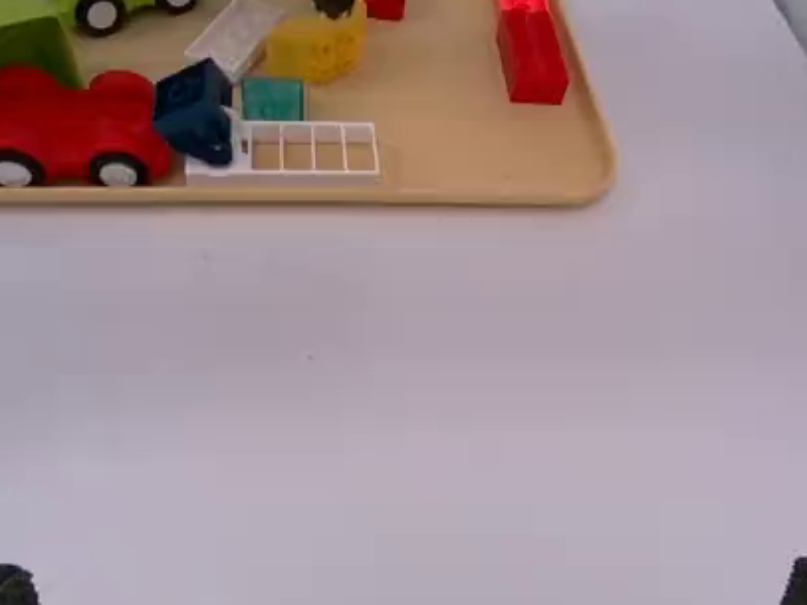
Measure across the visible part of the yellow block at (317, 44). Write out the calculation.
Physical span ≈ 3.5 cm
Edge pixels: (309, 17), (328, 80)
Span in the image = √((328 − 309)² + (80 − 17)²) = 66 px
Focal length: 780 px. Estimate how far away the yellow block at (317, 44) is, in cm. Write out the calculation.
Depth = focal length × physical span / span in the image = 780 × 3.5 / 66 = 41.4 cm
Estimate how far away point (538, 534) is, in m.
0.315
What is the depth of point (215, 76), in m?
0.366
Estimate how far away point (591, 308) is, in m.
0.384
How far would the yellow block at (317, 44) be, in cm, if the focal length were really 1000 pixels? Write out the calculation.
Depth = focal length × physical span / span in the image = 1000 × 3.5 / 66 = 53.0 cm
